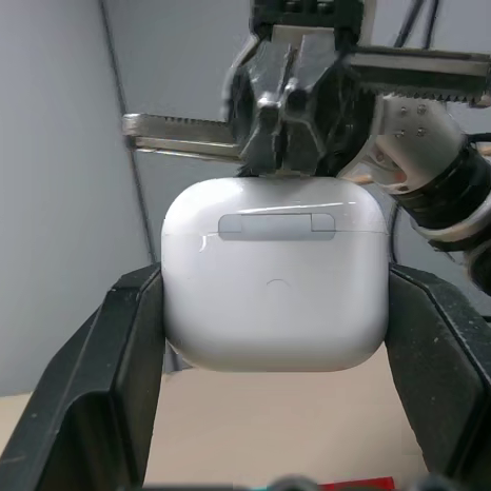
### Could you tell me the width of the white case near x=275, y=276?
1. 50 mm 2. 82 mm
1. 50 mm

### For this image, determine the depth of the white case near x=275, y=276.
1. 28 mm 2. 92 mm 3. 51 mm 4. 16 mm
2. 92 mm

